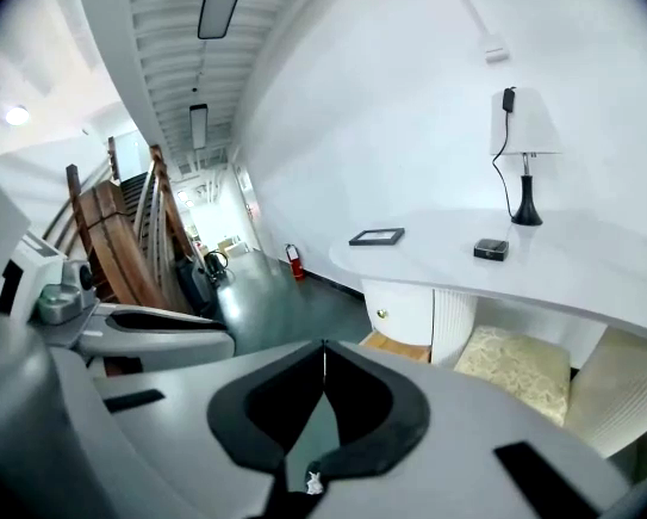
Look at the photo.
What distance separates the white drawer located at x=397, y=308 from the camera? Around 455 millimetres.
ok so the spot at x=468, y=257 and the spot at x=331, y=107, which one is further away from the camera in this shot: The spot at x=331, y=107.
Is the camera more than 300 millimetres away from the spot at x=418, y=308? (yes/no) Yes.
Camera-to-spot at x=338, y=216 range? Around 1323 millimetres.
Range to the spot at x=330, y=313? Around 1492 millimetres.
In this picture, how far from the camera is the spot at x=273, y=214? Around 2411 millimetres.
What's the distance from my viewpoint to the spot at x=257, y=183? Around 2438 millimetres.
